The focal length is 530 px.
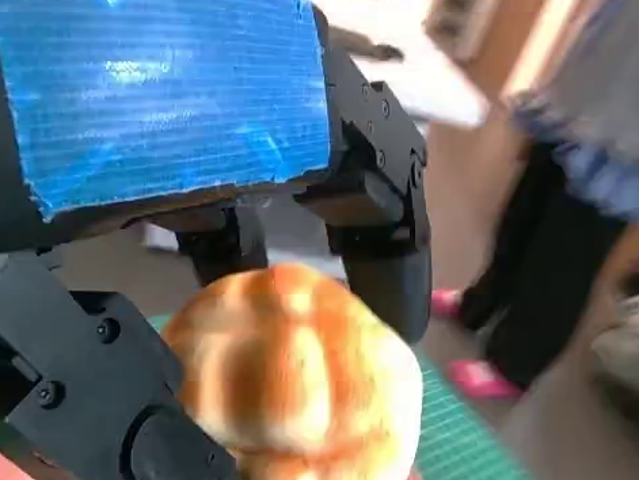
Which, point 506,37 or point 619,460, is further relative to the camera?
point 506,37

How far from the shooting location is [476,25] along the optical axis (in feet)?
13.405

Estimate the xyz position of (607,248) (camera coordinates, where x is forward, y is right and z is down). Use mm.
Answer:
(1195, 658, 20)

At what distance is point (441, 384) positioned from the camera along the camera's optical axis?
463 mm

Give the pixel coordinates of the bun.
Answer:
(293, 415)

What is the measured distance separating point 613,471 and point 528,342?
489 millimetres

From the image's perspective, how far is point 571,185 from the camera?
3.780ft

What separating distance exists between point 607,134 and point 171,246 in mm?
1255

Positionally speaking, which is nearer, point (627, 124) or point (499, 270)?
point (627, 124)

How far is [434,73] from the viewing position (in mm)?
1242

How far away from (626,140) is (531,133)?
0.209m

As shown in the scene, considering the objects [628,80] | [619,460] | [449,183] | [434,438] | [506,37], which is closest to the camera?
[434,438]

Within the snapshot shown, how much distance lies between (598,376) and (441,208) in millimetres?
936

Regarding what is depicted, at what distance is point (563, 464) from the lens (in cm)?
143.3

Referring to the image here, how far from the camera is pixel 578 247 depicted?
1195 millimetres

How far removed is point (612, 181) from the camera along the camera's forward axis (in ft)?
3.611

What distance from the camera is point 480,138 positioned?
3.268 m

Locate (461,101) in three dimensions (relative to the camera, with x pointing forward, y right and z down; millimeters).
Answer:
(1112, 298, -290)
